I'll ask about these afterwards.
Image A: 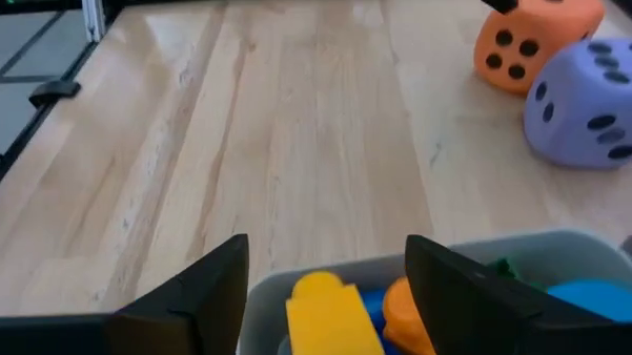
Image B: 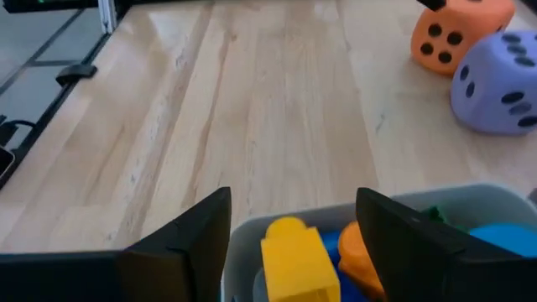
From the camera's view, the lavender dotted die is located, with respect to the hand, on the right.
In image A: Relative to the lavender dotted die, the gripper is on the left.
